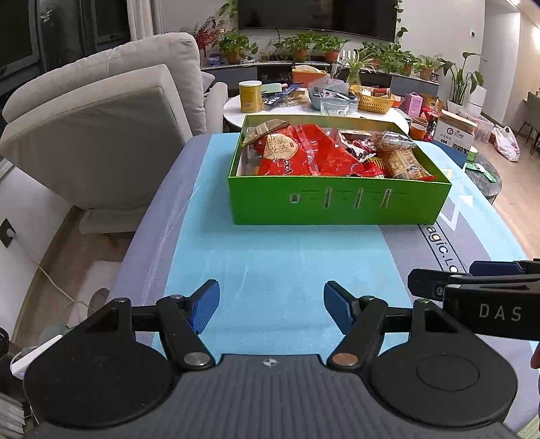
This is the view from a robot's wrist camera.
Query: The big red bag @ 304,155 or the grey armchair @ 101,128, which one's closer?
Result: big red bag
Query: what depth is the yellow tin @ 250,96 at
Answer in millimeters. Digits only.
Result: 834
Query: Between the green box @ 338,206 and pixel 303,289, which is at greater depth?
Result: green box @ 338,206
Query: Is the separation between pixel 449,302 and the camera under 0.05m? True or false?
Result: False.
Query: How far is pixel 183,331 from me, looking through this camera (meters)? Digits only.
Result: 0.073
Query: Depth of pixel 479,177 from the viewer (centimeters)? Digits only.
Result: 74.8
